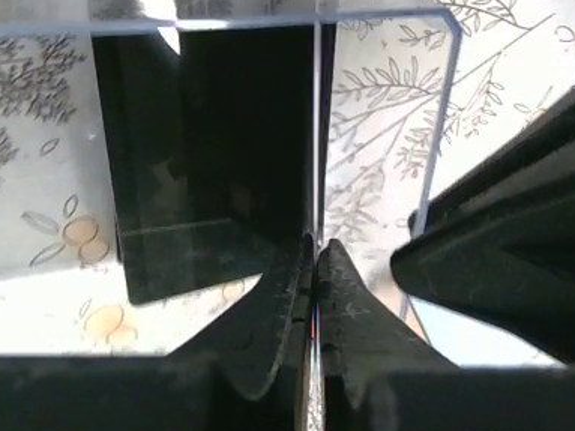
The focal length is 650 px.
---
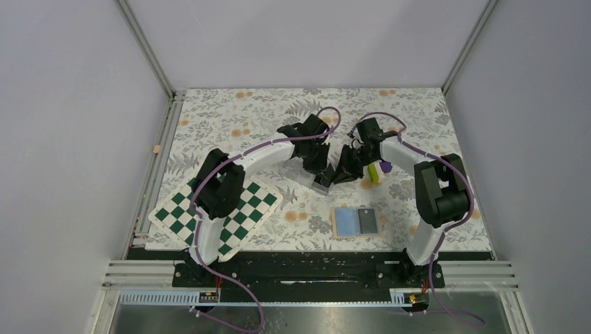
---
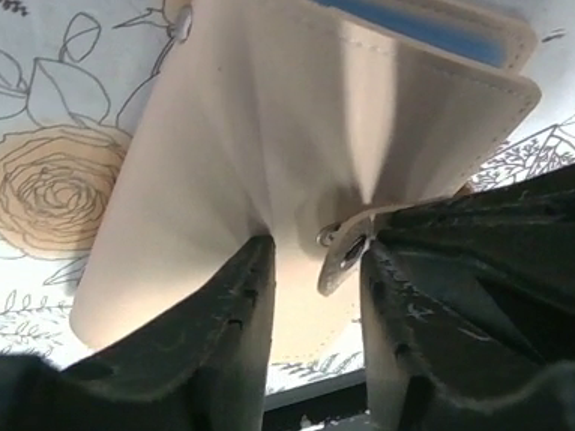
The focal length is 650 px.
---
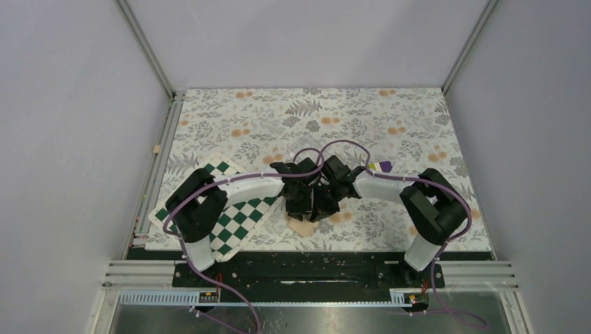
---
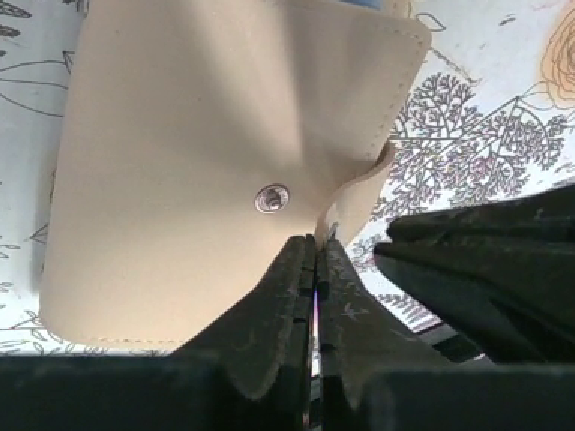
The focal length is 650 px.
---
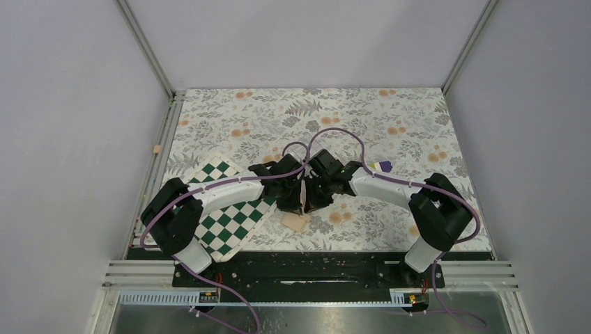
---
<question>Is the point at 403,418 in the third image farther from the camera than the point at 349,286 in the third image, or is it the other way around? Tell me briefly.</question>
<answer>The point at 349,286 in the third image, by depth.</answer>
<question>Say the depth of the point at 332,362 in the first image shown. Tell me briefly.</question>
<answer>Around 8.0 cm.</answer>
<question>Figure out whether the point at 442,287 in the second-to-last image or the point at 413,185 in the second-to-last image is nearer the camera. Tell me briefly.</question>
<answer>Should be the point at 442,287 in the second-to-last image.</answer>
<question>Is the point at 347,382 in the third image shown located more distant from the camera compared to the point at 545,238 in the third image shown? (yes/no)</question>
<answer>yes</answer>
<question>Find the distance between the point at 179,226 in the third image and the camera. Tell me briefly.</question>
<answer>14.1 cm, roughly.</answer>
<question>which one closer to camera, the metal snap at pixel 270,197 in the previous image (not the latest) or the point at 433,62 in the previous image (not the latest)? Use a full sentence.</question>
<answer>The metal snap at pixel 270,197 in the previous image (not the latest) is nearer the lens.</answer>
